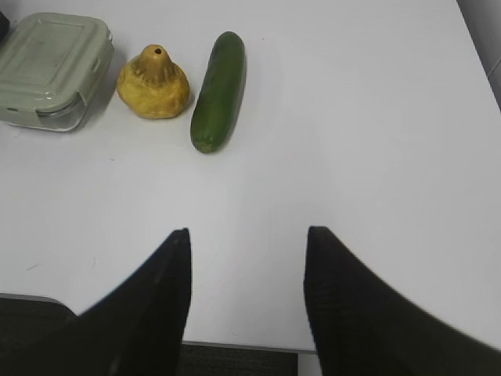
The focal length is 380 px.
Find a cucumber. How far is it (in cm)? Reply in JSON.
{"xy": [214, 117], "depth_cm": 38.5}
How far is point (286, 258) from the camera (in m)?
0.349
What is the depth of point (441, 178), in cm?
40.5
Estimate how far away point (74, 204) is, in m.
0.369
